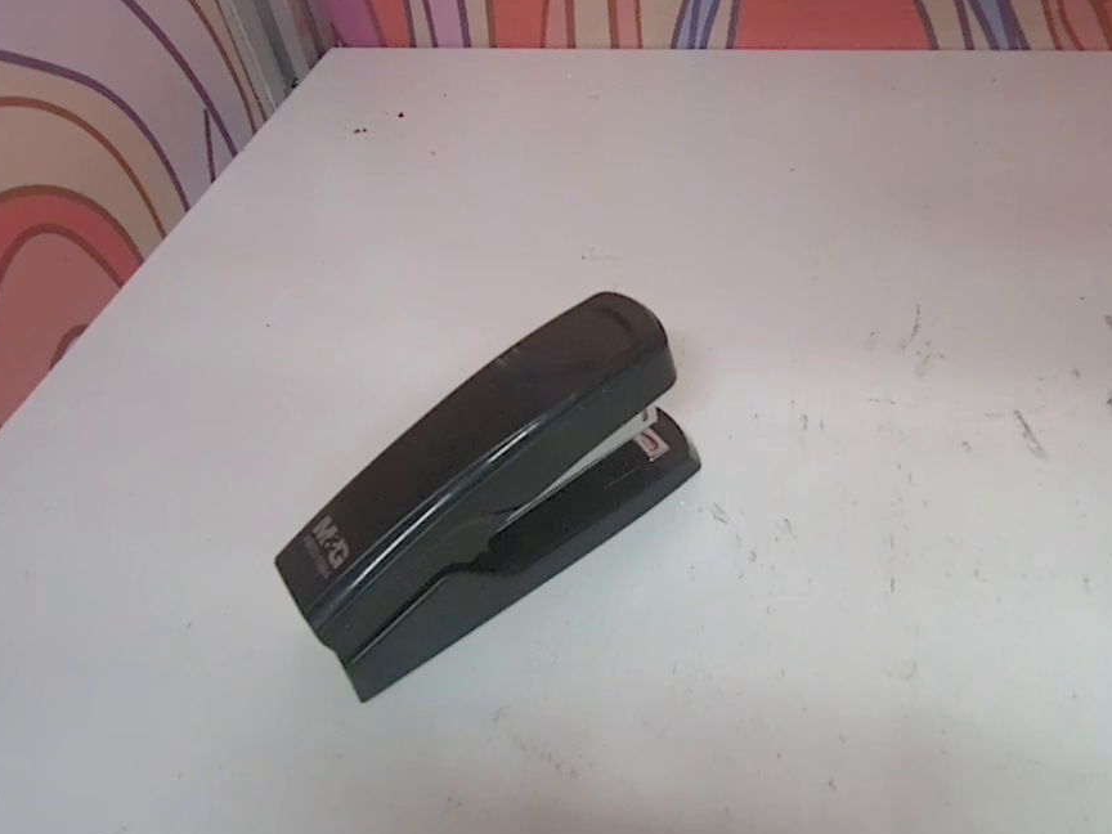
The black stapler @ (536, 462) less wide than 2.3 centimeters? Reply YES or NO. NO.
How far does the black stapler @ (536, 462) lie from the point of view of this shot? 19.4 centimeters.
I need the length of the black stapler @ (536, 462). 9.7 centimeters.
